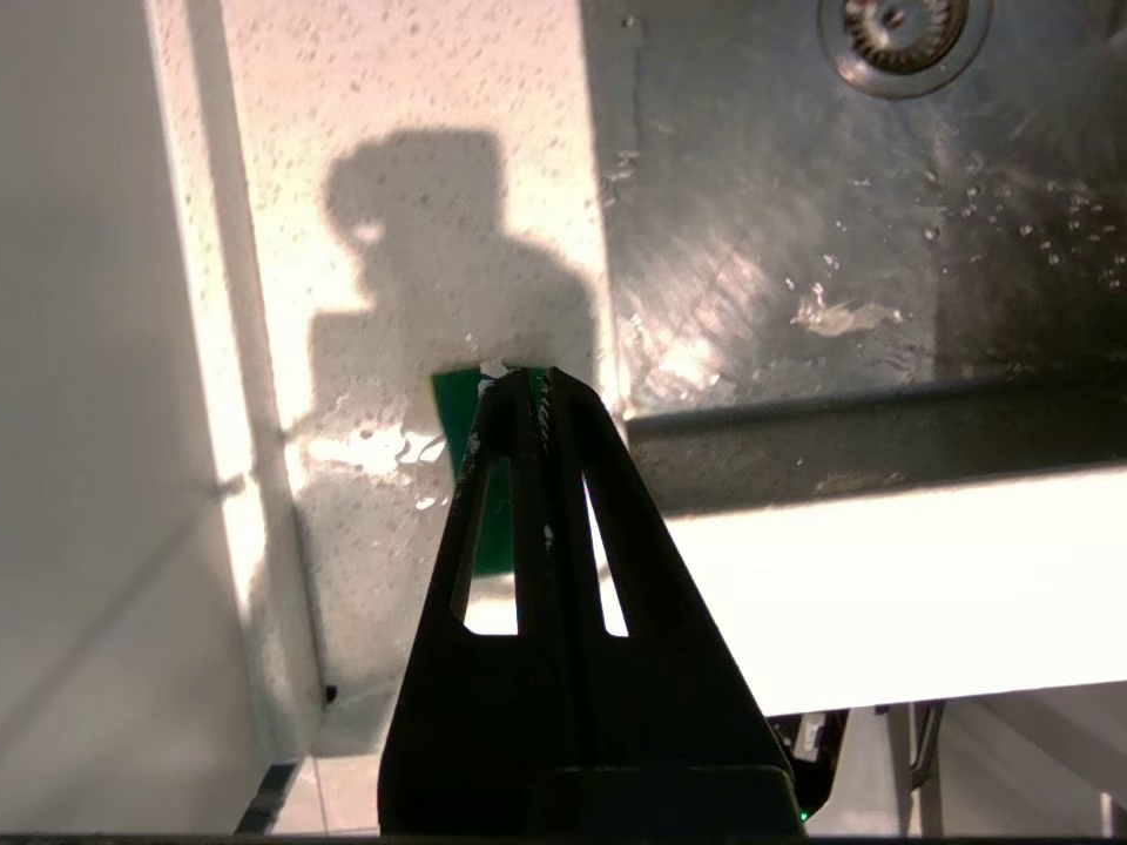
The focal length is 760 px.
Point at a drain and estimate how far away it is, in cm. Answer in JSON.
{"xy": [901, 42], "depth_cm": 54.0}
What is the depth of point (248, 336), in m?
0.31
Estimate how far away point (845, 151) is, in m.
0.54
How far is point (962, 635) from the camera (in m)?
0.35
